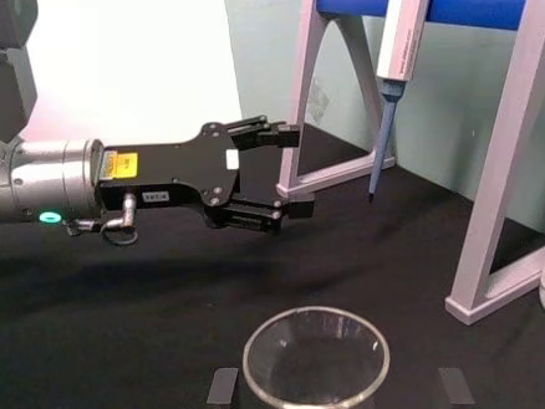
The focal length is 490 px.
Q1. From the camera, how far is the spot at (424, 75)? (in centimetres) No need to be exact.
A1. ~55cm

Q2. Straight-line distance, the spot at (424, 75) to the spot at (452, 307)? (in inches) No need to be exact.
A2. ~12in

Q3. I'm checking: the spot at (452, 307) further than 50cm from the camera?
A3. nope

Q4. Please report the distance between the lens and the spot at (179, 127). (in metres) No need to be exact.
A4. ~1.12m

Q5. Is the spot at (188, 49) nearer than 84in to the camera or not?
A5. yep

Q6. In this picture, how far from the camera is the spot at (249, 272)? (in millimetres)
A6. ~450mm

